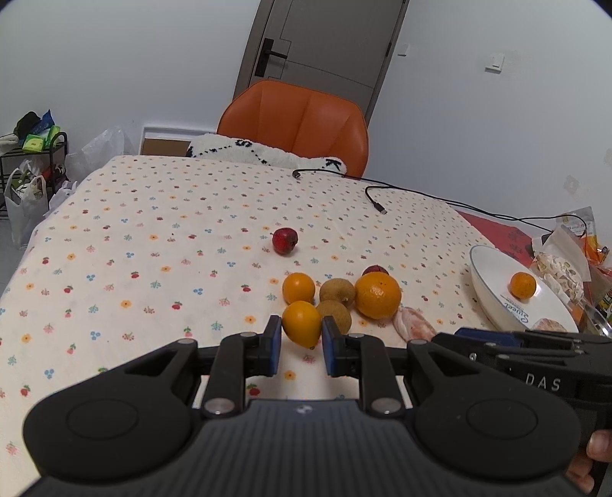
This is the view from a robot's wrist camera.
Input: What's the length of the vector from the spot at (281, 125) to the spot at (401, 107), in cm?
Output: 95.4 cm
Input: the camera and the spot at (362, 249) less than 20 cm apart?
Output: No
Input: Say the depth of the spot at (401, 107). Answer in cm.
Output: 142.2 cm
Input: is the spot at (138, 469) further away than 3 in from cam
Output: No
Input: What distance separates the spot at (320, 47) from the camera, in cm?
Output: 133.5 cm
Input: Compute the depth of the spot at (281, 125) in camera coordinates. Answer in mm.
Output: 859 mm
